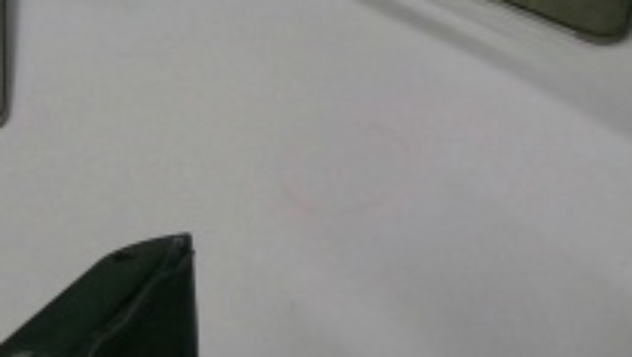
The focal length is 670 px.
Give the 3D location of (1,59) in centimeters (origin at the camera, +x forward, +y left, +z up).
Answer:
(27.2, 12.0, 4.5)

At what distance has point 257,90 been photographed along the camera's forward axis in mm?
235

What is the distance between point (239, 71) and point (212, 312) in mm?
105

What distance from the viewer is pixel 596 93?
204 mm

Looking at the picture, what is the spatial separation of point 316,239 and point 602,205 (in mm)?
78

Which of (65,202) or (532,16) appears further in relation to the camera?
(532,16)

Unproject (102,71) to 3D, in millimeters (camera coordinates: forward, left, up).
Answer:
(260, 79, 39)

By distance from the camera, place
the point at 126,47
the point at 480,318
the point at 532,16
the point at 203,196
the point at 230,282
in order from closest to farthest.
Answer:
the point at 480,318 → the point at 230,282 → the point at 203,196 → the point at 532,16 → the point at 126,47

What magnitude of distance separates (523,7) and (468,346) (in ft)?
0.47

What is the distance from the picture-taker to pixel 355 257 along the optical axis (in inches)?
6.82

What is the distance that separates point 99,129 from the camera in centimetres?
23.4

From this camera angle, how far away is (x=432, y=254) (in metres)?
0.17

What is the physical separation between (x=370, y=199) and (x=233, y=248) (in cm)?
4.0

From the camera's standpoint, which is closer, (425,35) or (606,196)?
(606,196)

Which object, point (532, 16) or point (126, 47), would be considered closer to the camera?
point (532, 16)

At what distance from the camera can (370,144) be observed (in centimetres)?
20.4

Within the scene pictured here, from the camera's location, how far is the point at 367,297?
0.536 feet

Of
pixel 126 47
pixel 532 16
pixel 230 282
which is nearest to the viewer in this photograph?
pixel 230 282

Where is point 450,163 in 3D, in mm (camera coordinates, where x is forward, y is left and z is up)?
(193, -40, 4)

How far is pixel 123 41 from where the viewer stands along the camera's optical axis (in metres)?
0.27

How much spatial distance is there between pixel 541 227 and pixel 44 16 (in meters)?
0.23

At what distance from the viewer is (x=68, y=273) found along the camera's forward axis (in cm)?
18.8

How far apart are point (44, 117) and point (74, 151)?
0.03 metres
